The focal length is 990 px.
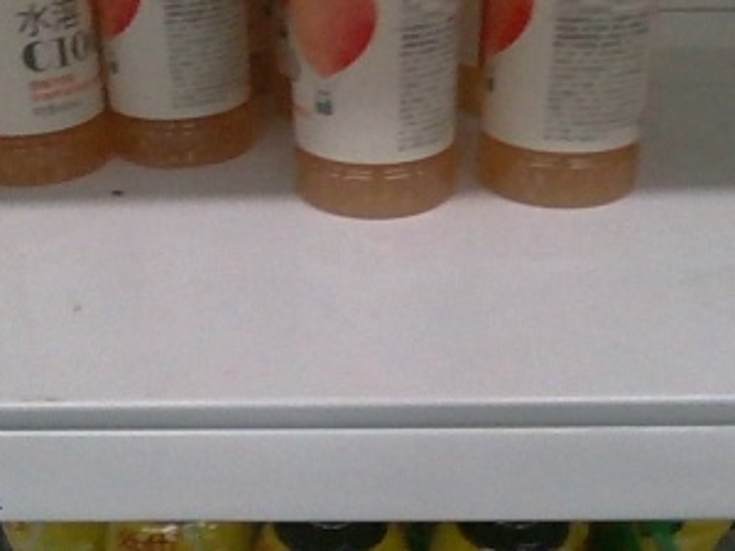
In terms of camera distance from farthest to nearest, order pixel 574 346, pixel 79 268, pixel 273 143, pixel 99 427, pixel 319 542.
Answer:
pixel 273 143 → pixel 319 542 → pixel 79 268 → pixel 574 346 → pixel 99 427

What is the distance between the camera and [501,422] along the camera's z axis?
0.910ft

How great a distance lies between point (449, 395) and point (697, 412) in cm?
7.0

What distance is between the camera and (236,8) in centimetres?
40.1

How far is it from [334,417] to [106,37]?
0.678 feet

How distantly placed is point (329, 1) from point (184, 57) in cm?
8.2

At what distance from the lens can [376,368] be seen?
289 mm

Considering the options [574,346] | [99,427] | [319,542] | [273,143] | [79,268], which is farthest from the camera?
[273,143]

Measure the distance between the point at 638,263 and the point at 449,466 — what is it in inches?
4.51

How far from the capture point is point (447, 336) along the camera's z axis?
0.304 metres

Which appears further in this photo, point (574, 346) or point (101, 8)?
point (101, 8)

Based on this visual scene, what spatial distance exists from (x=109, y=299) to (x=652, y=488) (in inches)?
7.12

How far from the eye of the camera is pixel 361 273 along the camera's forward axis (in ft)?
1.110

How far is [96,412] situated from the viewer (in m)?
0.271

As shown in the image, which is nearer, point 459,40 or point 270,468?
point 270,468

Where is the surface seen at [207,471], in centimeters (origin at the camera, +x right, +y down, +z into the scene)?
(-4.6, 5.6, 27.6)

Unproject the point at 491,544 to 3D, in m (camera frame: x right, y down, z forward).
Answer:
(0.049, 0.108, 0.386)

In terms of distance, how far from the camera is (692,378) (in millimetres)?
285

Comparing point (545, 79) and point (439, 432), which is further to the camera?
point (545, 79)

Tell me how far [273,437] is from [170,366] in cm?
4.0

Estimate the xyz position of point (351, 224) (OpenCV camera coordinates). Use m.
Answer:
(-0.006, -0.019, 0.371)

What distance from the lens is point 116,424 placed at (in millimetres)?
273

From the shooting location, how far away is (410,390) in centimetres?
27.8
